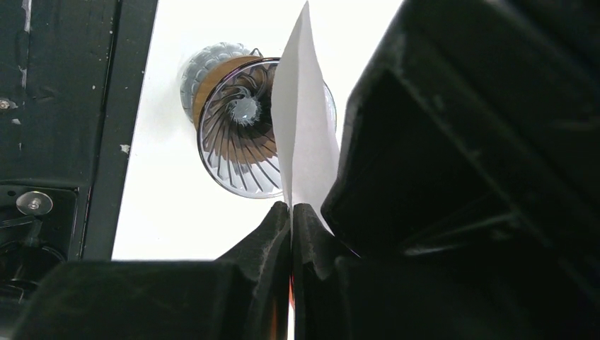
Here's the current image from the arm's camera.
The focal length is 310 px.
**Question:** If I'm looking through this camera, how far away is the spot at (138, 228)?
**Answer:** About 38.9 cm

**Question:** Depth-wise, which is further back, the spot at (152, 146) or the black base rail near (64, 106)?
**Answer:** The spot at (152, 146)

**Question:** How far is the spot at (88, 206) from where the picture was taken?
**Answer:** About 35.5 cm

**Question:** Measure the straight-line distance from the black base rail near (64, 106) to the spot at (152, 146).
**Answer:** About 9.1 cm

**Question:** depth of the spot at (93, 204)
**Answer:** About 35.6 cm

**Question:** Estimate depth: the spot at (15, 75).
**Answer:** About 27.7 cm

